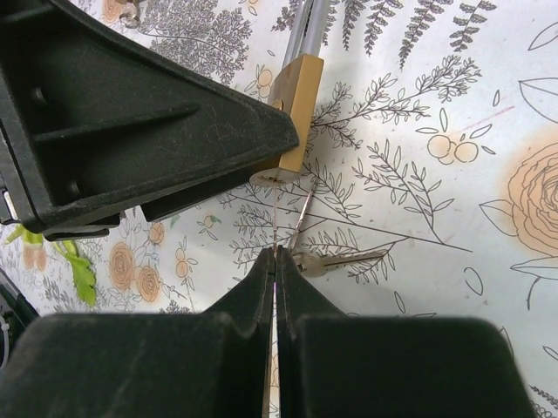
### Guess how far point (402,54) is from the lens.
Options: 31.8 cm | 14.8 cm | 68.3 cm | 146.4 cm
14.8 cm

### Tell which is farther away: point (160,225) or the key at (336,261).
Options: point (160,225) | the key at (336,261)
point (160,225)

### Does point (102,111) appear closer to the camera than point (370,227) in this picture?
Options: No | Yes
Yes

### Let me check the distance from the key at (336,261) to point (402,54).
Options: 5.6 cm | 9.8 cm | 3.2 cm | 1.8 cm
9.8 cm

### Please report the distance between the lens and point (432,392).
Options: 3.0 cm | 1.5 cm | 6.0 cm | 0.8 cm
3.0 cm

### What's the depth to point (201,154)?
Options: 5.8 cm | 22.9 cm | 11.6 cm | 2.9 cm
11.6 cm

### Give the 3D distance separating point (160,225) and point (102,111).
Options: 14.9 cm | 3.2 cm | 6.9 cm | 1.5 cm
14.9 cm

